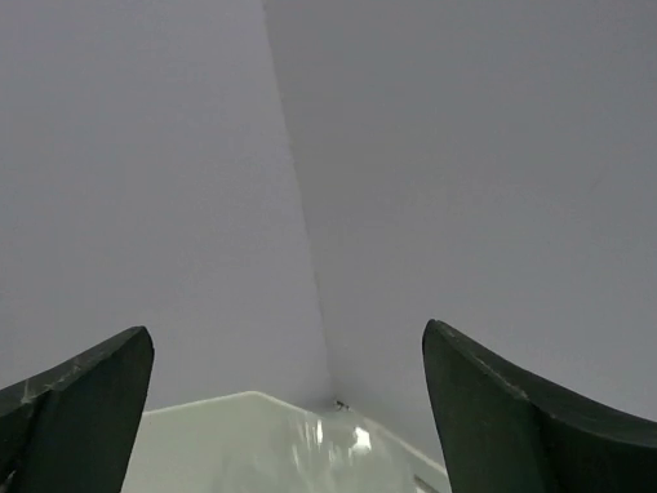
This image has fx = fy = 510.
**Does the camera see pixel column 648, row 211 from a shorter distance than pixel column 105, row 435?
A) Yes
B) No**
B

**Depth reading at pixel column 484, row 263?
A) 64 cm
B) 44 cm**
B

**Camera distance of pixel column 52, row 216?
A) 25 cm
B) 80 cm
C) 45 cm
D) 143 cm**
C

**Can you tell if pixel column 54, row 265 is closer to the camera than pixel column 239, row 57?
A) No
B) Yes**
B

